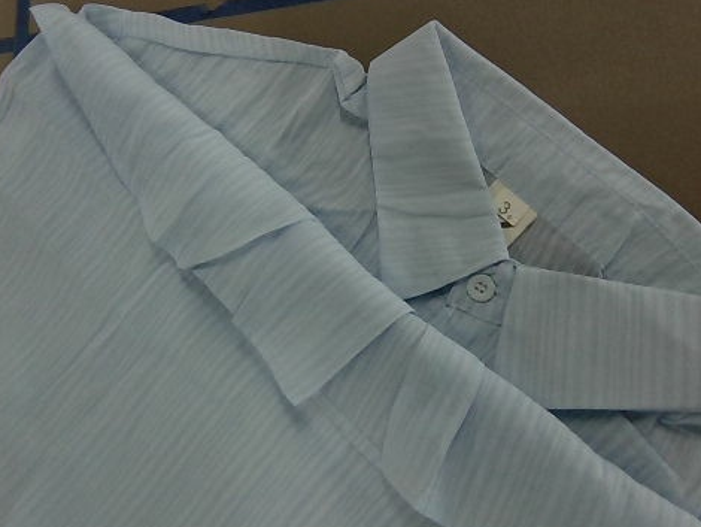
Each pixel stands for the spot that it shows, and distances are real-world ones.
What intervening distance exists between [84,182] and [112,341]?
0.090 m

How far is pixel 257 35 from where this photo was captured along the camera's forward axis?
1.156 feet

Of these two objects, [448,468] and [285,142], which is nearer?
[448,468]

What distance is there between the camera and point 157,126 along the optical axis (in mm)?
361

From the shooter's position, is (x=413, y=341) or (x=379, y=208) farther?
(x=379, y=208)

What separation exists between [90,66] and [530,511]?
31.2 cm

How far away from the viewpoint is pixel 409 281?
1.079 feet

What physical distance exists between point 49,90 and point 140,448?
0.205 metres

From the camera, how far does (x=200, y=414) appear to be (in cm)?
34.6

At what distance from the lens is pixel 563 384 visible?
1.006ft

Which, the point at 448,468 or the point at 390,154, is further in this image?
the point at 390,154

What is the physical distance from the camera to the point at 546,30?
32.5 cm

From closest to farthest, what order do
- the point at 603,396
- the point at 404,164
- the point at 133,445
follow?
the point at 603,396 < the point at 404,164 < the point at 133,445

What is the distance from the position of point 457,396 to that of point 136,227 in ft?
0.621

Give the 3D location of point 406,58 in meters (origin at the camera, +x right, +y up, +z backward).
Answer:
(0.027, 0.099, -0.331)

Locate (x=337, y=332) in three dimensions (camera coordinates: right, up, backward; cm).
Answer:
(-0.6, -3.2, -32.6)

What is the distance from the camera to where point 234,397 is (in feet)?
1.126

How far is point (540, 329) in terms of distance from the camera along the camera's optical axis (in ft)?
1.020

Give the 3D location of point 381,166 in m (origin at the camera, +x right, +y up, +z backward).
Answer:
(0.015, 0.047, -0.333)

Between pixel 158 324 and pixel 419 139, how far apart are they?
164 mm

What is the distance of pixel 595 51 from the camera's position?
1.042 feet

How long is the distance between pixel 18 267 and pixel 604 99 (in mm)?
320

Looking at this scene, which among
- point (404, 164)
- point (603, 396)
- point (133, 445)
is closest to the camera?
point (603, 396)
